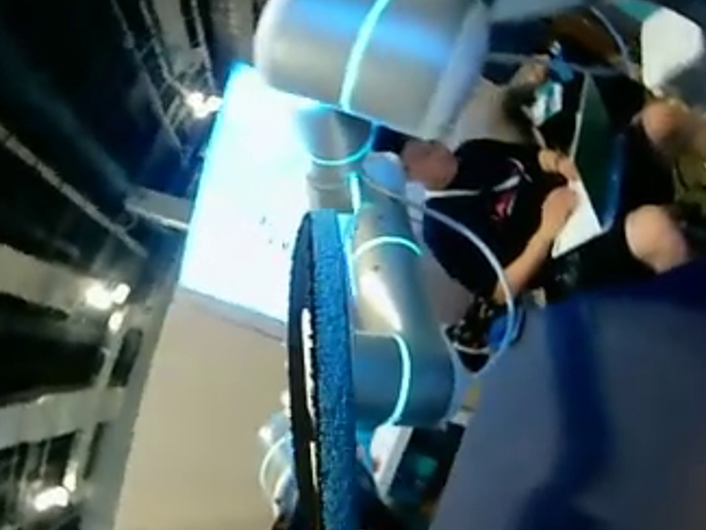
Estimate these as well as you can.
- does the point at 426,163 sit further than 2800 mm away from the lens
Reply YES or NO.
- NO.
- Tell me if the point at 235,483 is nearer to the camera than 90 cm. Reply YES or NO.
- NO.
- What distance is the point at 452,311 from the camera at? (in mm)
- That's 2020 mm.
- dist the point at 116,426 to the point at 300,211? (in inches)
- That's roughly 338 in.
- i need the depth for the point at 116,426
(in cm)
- I'd estimate 818 cm.
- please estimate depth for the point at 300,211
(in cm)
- 186 cm or so.
